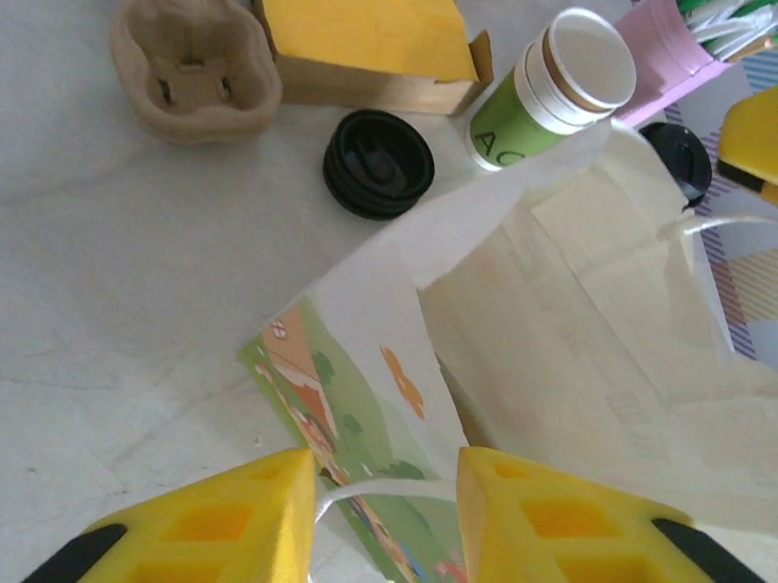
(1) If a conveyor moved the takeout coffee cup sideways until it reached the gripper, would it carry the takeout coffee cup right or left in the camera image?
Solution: left
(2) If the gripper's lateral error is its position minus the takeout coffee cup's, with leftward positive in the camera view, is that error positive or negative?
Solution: positive
